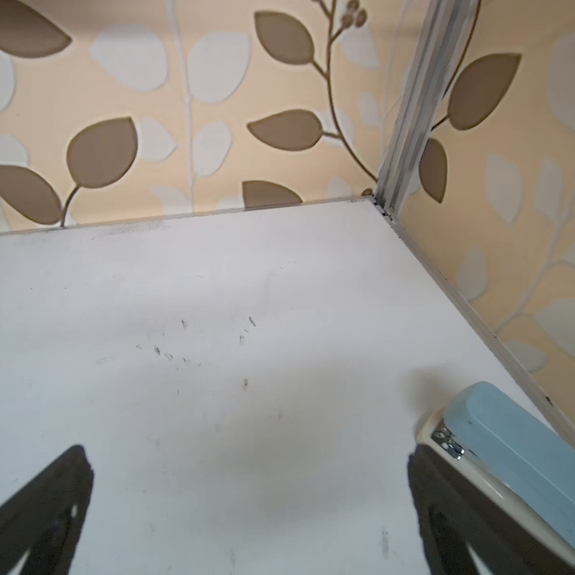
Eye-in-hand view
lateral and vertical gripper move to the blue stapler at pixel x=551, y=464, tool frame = right by 0.18 m, down by 0.09 m
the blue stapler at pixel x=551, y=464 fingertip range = 0.21 m
